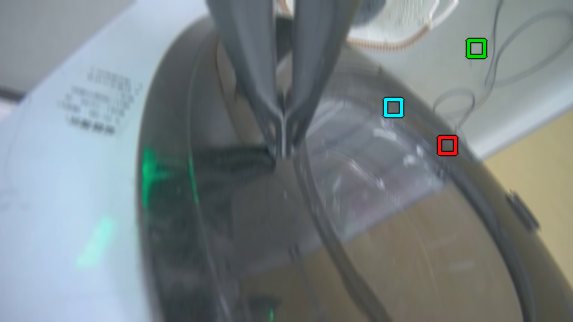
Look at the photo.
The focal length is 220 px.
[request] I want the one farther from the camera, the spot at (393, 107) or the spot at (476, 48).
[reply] The spot at (476, 48).
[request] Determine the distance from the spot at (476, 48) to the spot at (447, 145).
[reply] 49.2 cm.
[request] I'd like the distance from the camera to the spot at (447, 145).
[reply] 33.4 cm.
